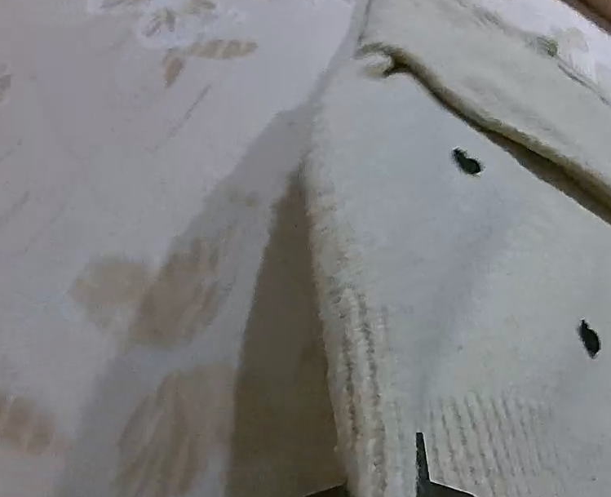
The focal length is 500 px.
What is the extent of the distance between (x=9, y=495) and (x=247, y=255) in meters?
0.15

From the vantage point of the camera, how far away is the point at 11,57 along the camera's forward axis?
26.4cm

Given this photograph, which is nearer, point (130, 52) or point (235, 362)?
point (235, 362)

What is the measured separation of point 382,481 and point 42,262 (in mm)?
189

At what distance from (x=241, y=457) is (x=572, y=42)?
0.68 metres

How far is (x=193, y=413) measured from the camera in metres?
0.20

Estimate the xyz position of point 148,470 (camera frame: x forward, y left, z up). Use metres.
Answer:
(0.179, 0.065, -0.084)

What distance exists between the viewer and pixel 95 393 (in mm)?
189

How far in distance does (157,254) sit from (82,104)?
0.11 meters

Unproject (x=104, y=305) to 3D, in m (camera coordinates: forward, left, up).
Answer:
(0.210, 0.089, -0.022)

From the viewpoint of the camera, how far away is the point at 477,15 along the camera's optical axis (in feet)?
1.53

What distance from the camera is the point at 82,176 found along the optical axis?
0.24 metres

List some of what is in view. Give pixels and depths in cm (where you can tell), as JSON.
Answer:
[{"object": "floral bedspread", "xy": [23, 148], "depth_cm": 23.6}, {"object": "white knitted sweater", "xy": [553, 286]}]

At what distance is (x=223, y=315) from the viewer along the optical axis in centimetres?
22.5

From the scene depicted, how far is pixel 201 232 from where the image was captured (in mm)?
244

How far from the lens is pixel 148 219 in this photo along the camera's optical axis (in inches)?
9.41

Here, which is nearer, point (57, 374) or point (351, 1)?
point (57, 374)

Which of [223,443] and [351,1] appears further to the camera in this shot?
[351,1]
